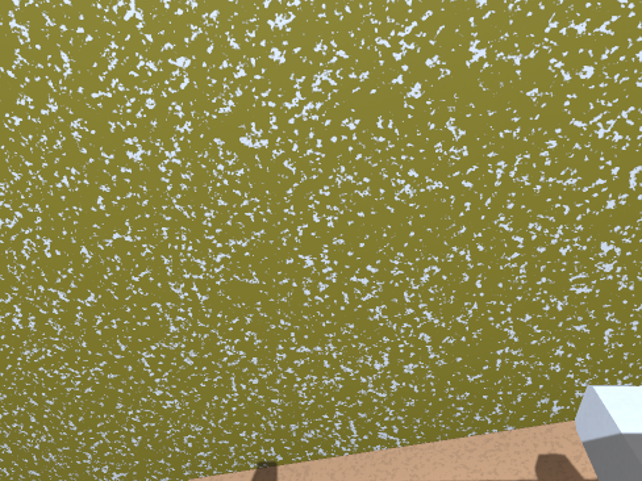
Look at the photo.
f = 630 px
For my depth test, please say which of the spot at 603,247 and the spot at 541,4 is the farther object. Farther: the spot at 603,247
What's the range from the camera to the spot at 508,16 in centimeters? About 15.3 cm.
Nearer to camera: the spot at 451,142, or the spot at 17,476? The spot at 451,142, I think.
distance from the spot at 640,204 to the spot at 451,142 in centimeters? It comes to 5.5 cm.
Distance, the spot at 33,116 to the spot at 508,16 in centimeters? About 12.8 cm, straight-line.
